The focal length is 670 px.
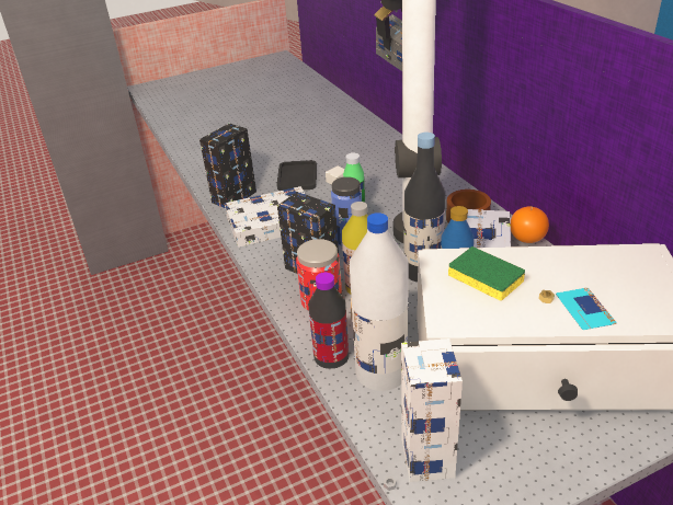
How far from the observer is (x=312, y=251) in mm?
1226

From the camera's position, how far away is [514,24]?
1.407m

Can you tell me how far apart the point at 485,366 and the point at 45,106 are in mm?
1681

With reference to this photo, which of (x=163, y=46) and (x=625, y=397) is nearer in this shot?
(x=625, y=397)

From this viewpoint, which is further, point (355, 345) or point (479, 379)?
point (355, 345)

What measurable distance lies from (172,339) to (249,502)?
0.676m

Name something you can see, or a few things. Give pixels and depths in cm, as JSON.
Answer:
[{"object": "box", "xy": [305, 225], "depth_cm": 128.0}, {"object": "bottle", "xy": [378, 306], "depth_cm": 100.2}]

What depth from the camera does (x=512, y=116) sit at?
1.507 metres

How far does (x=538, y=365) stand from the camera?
98.6 centimetres

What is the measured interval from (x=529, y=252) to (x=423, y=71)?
15.06 inches

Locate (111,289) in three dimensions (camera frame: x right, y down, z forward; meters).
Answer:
(-0.803, 0.133, 2.376)

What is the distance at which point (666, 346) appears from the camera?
0.962 meters

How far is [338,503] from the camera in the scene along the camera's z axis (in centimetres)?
163.9

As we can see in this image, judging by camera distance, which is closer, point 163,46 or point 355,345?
point 355,345

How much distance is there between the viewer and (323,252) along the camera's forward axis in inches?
48.10

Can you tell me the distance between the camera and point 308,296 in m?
1.250

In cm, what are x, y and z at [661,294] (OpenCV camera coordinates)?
(49.1, 6.3, 102.8)

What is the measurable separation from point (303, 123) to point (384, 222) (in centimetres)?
107.2
